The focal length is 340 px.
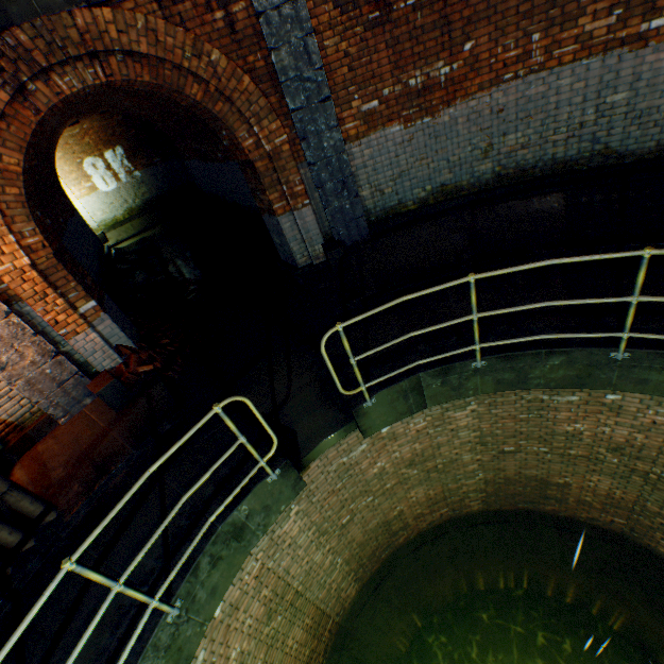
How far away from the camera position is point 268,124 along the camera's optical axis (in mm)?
5274

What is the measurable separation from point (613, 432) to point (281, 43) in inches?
287

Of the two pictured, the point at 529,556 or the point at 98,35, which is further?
the point at 529,556

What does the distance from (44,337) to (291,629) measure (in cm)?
582

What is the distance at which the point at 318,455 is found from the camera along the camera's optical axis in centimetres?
463

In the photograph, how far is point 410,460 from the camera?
5.89 metres

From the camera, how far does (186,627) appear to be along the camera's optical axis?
3.30 meters

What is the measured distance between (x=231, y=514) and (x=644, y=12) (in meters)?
7.78

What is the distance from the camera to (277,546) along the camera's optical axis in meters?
4.83

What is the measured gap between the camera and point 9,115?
4145 millimetres

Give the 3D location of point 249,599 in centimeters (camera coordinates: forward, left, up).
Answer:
(452, 109, -354)

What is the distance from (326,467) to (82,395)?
12.8ft

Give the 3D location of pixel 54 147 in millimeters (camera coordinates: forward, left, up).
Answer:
(12009, 9714, 6486)

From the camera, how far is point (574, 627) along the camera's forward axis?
31.2 feet

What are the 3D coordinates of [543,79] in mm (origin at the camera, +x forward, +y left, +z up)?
(4954, -3109, 3710)

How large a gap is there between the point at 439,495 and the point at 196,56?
8400 millimetres

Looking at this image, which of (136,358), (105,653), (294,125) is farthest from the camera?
(136,358)

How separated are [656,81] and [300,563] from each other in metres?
8.56

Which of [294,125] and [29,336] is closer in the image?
[29,336]

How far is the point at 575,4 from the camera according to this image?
438 cm

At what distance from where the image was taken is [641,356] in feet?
11.8

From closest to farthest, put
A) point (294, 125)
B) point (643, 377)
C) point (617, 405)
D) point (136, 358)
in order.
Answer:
point (643, 377) → point (617, 405) → point (294, 125) → point (136, 358)

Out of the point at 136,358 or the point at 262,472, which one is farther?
the point at 136,358
